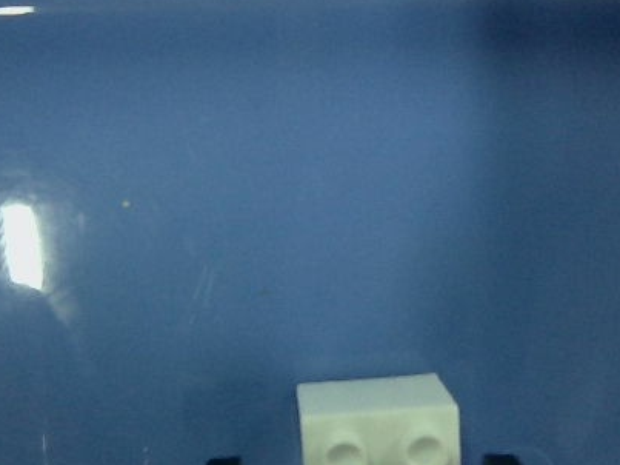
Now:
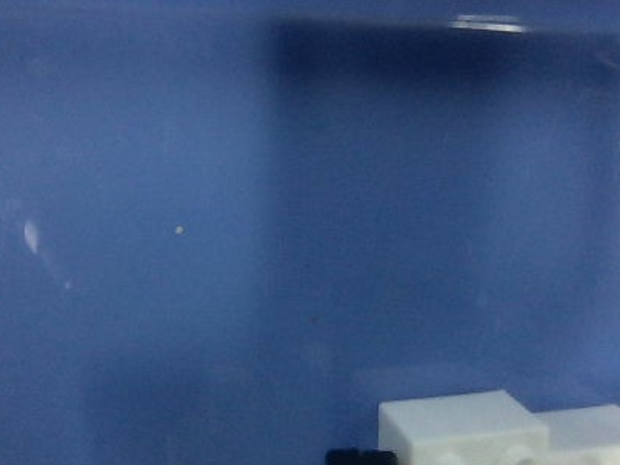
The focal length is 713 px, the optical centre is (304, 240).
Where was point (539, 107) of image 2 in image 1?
[449, 77]
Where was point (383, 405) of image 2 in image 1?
[300, 385]
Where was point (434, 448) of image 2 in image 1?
[326, 425]
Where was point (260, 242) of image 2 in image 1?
[165, 220]
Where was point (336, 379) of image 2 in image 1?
[252, 358]
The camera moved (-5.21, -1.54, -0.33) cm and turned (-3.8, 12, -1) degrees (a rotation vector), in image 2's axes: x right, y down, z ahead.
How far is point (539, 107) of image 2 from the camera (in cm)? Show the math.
Match in image 1: (449, 77)
Lens distortion: small
With the camera's turn undone = (449, 77) rotated by (3.8, -12, 1) degrees = (302, 31)
Shift in x = 302 - 539 = -237 px
Pixels from centre = 302 - 304 = -2 px
Depth = (focal length × move right - pixels from centre × move ahead) / shift = (713 × (-5.21) - (-2) × (-0.33)) / (-237) = (-3714.73 - 0.66) / (-237) = -3715.39 / (-237) = 15.7 cm
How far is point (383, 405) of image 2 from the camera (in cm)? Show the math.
Match in image 1: (300, 385)
Lens distortion: small
With the camera's turn undone = (300, 385) rotated by (3.8, -12, 1) degrees = (147, 338)
Shift in x = 147 - 383 = -236 px
Pixels from centre = 147 - 304 = -157 px
Depth = (focal length × move right - pixels from centre × move ahead) / shift = (713 × (-5.21) - (-157) × (-0.33)) / (-236) = (-3714.73 - 51.81) / (-236) = -3766.54 / (-236) = 16.0 cm
